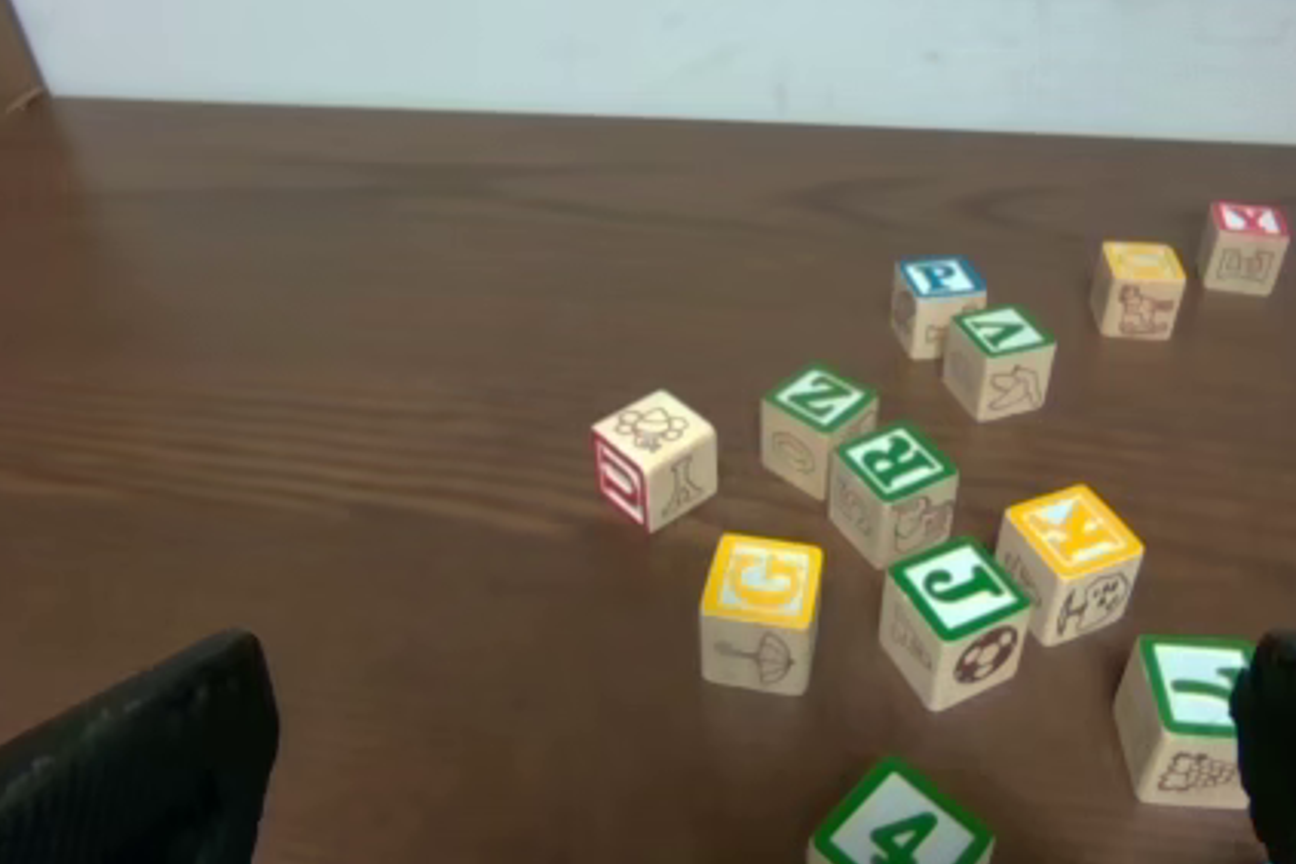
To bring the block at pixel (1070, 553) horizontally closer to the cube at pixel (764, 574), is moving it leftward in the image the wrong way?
no
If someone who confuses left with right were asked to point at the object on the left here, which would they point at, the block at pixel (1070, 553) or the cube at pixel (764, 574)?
the block
